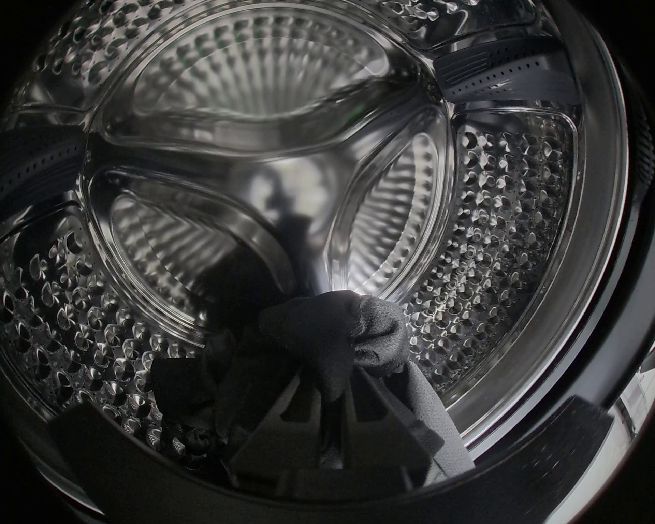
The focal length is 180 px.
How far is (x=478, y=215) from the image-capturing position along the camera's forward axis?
0.210 meters

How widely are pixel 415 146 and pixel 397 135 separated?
29mm

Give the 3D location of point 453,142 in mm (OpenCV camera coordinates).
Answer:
(190, -178, 198)

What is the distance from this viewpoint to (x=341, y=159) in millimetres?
168

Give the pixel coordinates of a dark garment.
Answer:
(328, 328)

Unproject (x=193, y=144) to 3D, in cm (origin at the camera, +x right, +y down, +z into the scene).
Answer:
(-12.6, -11.1, 12.4)

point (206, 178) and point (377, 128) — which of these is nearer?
point (206, 178)

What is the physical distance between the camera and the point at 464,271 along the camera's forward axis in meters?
0.232

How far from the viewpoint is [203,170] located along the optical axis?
0.451 ft

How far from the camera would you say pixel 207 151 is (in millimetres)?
131

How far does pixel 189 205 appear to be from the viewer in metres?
0.141

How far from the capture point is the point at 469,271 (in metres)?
0.226

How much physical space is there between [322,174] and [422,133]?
15.6 cm

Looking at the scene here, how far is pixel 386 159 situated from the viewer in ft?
0.611

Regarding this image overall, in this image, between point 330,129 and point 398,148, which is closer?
point 330,129

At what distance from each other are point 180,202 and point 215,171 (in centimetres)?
4.7

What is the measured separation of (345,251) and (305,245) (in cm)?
4.9

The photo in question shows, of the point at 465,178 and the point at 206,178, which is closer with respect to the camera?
the point at 206,178
